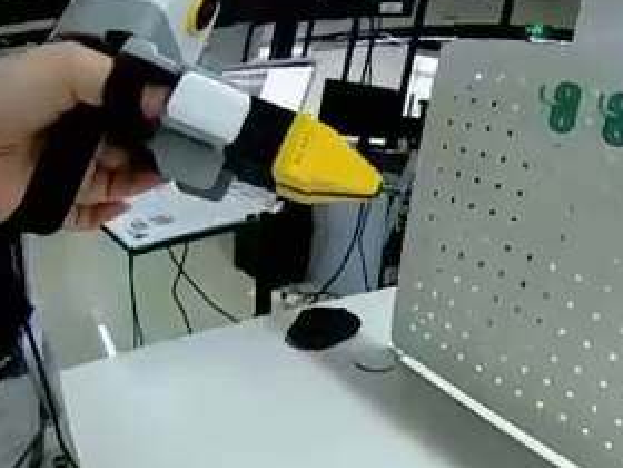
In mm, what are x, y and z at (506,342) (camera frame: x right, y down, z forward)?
(181, 100, 404)

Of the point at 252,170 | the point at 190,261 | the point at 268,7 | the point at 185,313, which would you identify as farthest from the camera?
the point at 190,261

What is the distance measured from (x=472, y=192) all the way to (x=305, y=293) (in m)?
2.16

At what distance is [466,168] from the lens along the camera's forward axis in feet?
1.44

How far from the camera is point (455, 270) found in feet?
1.50

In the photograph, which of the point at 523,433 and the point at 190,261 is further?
the point at 190,261

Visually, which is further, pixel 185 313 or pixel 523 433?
pixel 185 313

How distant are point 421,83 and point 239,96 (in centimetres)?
472.3

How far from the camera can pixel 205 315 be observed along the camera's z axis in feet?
7.76

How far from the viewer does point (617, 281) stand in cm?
30.4

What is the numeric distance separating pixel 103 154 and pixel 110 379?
347mm

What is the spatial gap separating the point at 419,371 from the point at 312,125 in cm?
40.3

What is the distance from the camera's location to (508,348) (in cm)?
40.2

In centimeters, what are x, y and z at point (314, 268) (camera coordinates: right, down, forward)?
(2.0, 19.4, 269.8)

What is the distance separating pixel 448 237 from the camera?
46.4 cm

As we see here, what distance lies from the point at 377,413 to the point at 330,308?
0.672 feet

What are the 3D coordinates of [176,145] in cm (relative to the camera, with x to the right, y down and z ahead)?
(-5.9, -3.8, 19.3)

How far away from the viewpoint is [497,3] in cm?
375.6

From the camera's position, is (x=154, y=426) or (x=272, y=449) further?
(x=154, y=426)

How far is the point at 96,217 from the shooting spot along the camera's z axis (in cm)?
24.8

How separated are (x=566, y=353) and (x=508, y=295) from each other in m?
0.08

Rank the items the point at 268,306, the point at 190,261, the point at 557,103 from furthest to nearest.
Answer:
the point at 190,261, the point at 268,306, the point at 557,103

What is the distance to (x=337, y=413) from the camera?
443 millimetres
